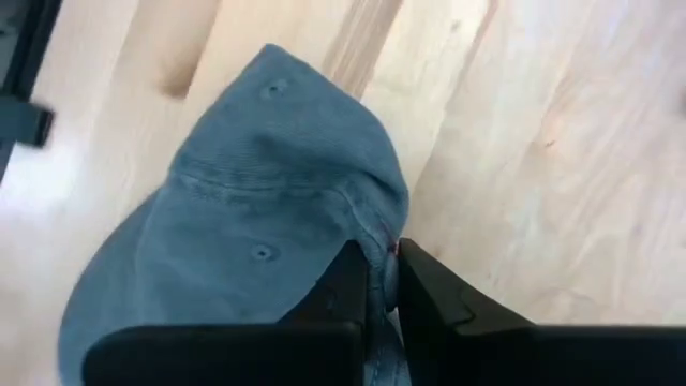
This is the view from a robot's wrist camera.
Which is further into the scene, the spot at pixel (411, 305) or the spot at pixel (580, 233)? The spot at pixel (580, 233).
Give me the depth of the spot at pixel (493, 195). Approx. 7.3 inches.
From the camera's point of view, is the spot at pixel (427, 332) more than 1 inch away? Yep.
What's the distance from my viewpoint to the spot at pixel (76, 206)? Approx. 8.3 inches.
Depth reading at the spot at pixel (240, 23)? Approx. 7.6 inches.
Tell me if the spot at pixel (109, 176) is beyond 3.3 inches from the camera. Yep.
